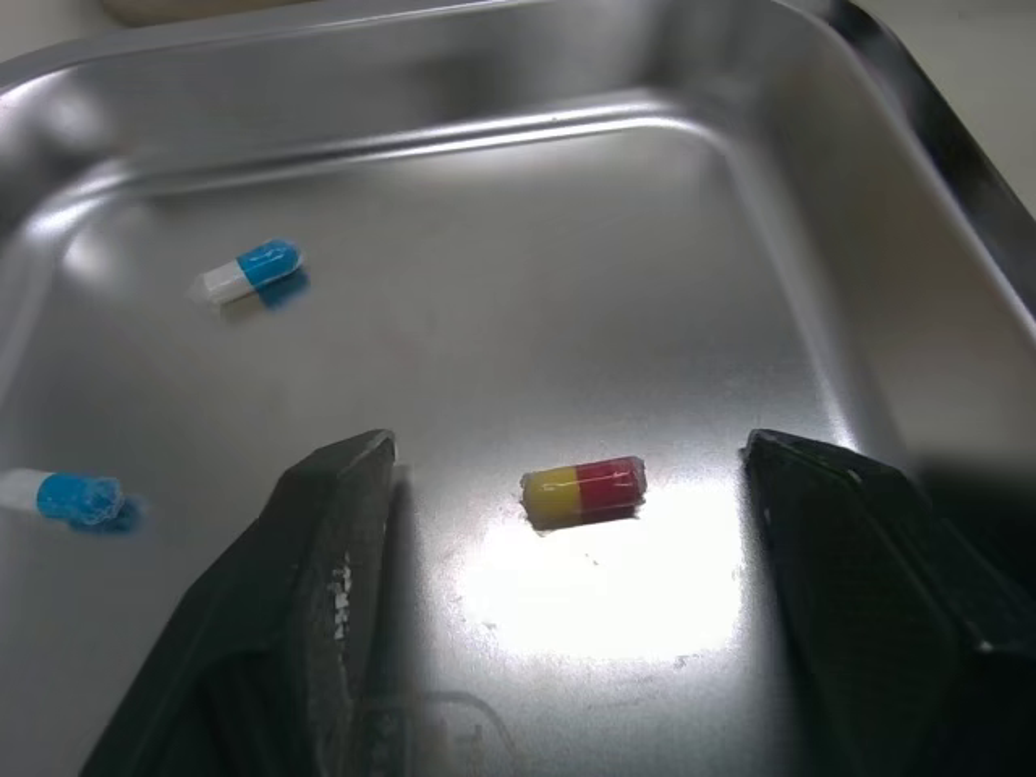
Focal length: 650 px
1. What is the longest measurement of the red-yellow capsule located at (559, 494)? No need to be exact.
0.02 meters
